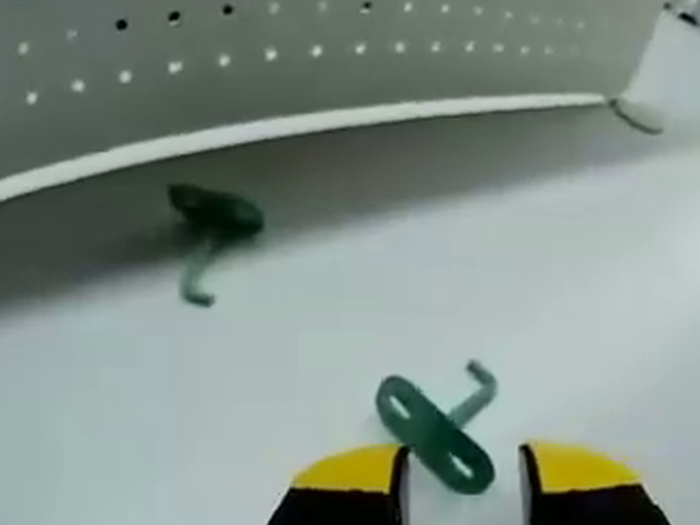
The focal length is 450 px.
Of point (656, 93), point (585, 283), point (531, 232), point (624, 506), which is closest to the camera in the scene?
point (624, 506)

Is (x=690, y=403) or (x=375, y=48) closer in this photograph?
(x=690, y=403)

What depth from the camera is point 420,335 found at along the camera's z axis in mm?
167

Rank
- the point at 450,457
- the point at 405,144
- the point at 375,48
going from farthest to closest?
1. the point at 405,144
2. the point at 375,48
3. the point at 450,457

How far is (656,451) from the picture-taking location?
0.131 metres

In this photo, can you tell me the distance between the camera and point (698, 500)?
0.374 ft

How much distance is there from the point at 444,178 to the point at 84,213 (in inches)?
7.43

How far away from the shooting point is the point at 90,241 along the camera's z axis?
184mm

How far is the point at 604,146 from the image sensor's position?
0.293 meters

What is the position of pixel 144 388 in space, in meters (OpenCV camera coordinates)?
(-0.072, 0.043, 0.142)

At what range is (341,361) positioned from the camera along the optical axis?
0.517ft

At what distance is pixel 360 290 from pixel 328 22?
140 mm

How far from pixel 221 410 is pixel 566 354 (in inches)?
5.11

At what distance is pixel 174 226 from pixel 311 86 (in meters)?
0.108

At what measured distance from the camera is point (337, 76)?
0.795 feet

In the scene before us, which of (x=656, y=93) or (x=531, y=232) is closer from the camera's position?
(x=531, y=232)

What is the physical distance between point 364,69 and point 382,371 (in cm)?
17.3

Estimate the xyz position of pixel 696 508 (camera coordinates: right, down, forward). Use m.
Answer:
(0.118, 0.095, 0.112)

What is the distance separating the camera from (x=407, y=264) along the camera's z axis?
0.630 ft

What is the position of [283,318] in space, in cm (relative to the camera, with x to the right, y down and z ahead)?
(-2.5, 2.1, 16.8)

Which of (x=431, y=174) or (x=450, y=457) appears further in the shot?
(x=431, y=174)

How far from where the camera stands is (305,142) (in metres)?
0.250

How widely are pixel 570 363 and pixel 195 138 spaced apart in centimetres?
21.3
